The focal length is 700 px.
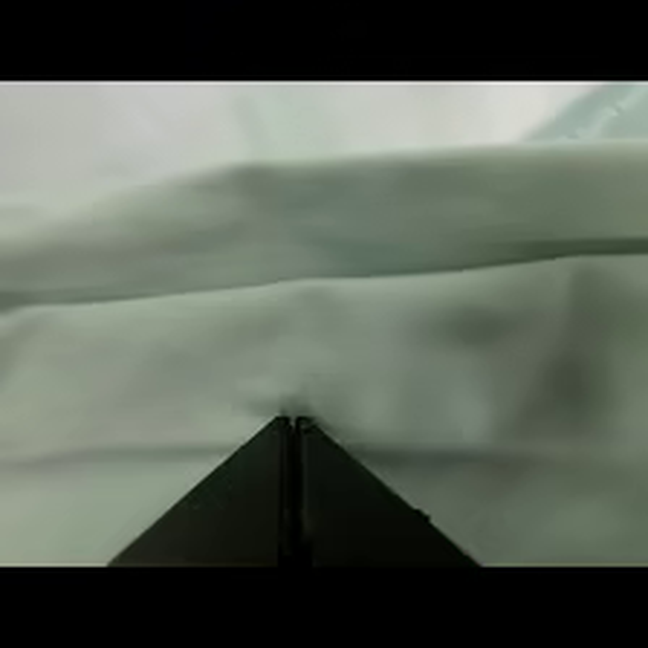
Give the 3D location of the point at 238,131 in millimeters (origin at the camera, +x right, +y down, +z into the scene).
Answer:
(-22, -70, 238)

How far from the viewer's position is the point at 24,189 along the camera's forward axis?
0.20 metres

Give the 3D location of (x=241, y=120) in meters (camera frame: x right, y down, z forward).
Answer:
(-0.021, -0.074, 0.238)

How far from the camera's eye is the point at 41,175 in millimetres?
204

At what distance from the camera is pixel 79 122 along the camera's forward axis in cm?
20.8

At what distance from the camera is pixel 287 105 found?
24.7cm

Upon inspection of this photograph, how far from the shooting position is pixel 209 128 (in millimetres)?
231

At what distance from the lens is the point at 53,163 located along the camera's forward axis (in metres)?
0.20

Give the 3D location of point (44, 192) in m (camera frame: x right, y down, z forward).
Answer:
(-0.076, -0.042, 0.205)

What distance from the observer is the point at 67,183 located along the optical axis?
20.8cm

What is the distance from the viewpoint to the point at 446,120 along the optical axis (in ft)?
0.93

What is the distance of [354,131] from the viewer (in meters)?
0.26
